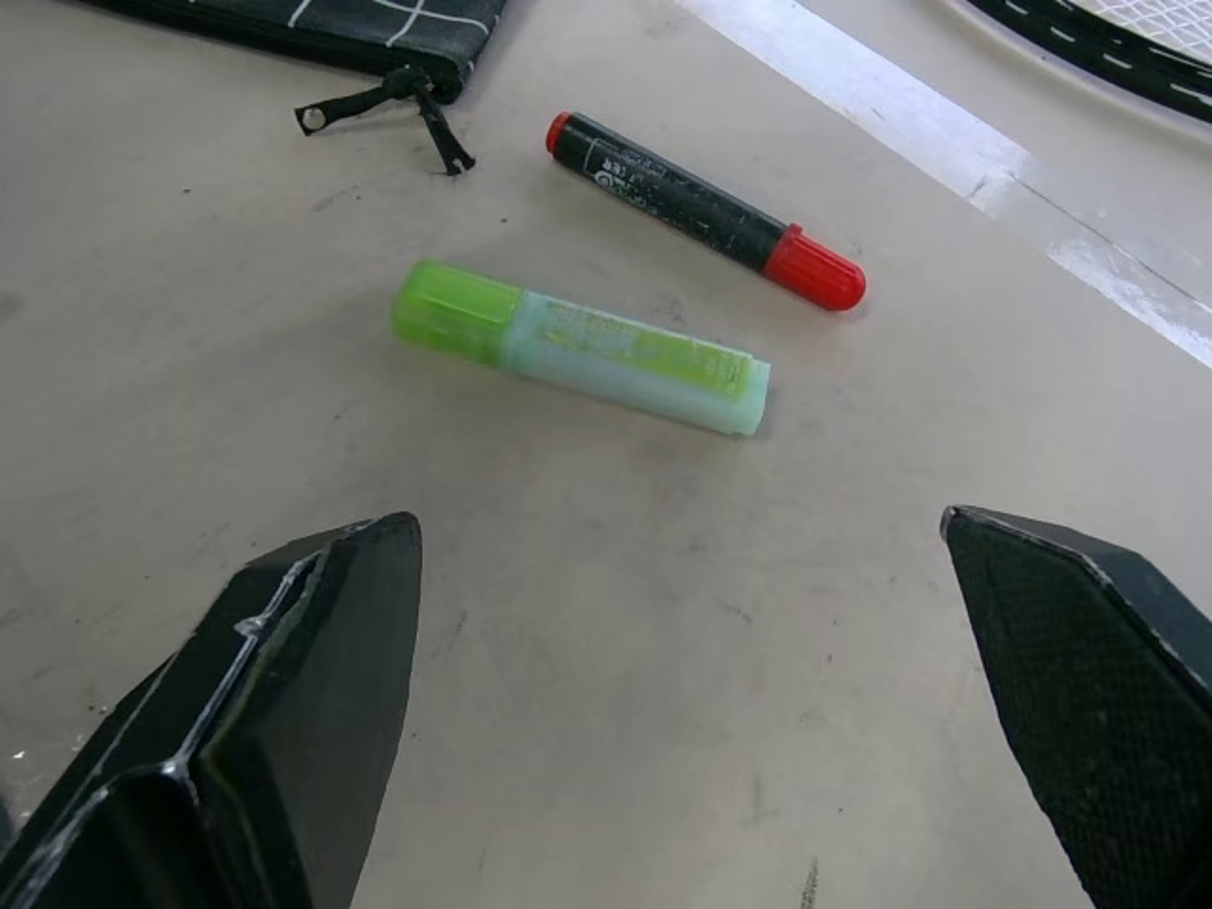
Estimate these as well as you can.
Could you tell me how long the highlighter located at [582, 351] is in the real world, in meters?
0.105 meters
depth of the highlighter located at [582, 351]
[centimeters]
20.6 centimeters
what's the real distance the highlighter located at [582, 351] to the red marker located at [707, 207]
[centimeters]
7.2 centimeters
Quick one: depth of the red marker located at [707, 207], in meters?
0.239 meters
